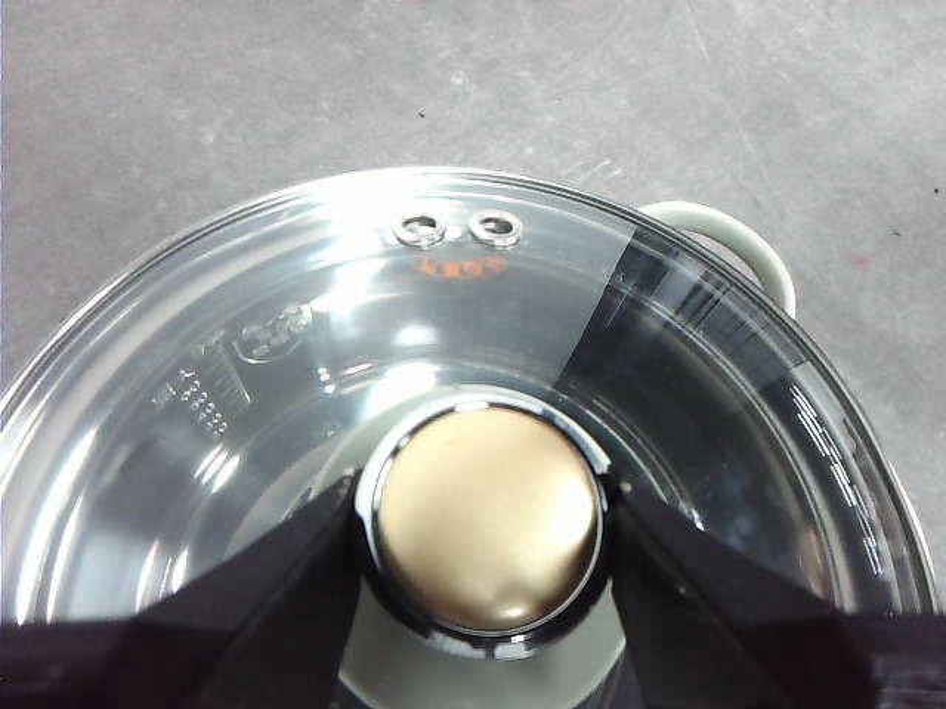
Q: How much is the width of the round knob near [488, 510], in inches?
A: Approx. 1.4 inches
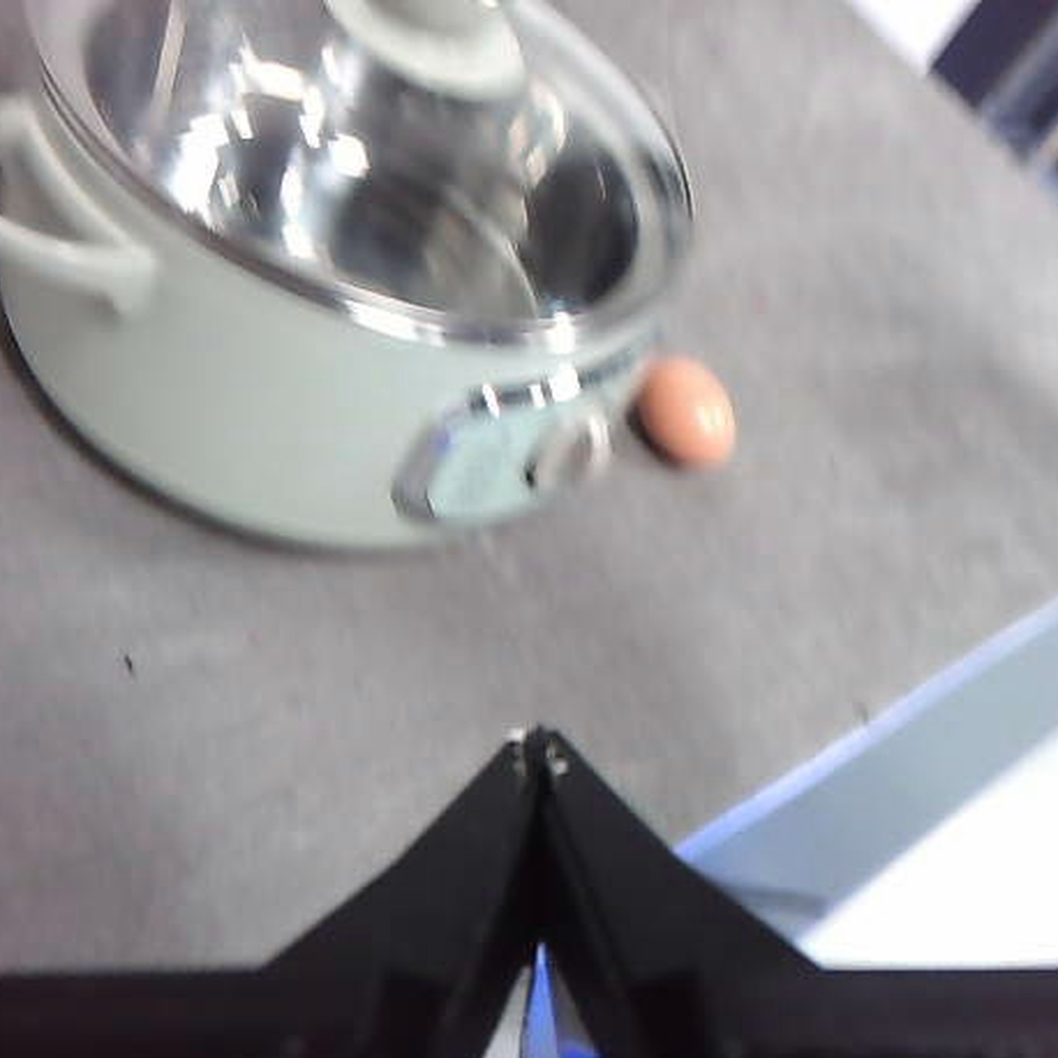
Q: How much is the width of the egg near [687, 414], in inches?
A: Approx. 1.9 inches
